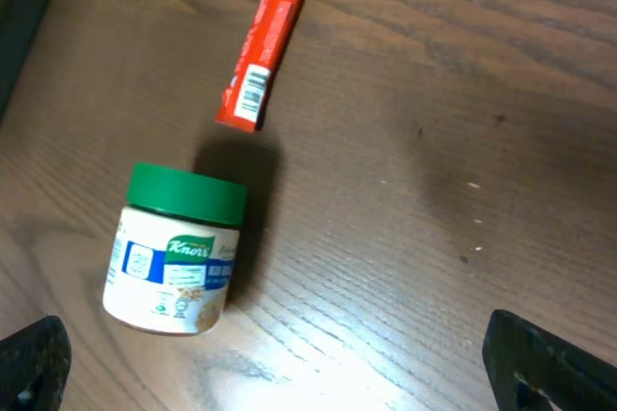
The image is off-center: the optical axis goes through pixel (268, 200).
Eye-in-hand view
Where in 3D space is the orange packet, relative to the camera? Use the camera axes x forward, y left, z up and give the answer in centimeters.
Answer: 25.6, 1.5, 6.5
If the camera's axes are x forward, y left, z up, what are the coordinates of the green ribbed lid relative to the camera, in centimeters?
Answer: 20.6, 4.4, 0.3
